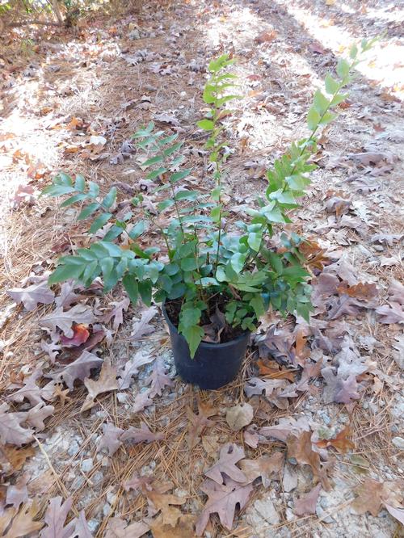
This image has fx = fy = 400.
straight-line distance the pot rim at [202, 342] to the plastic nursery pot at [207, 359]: 4.4 cm
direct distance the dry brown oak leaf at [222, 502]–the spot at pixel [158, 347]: 36.6 cm
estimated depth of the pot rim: 78.2 cm
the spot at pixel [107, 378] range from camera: 90.4 cm
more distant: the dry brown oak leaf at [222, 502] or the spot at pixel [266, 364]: the spot at pixel [266, 364]
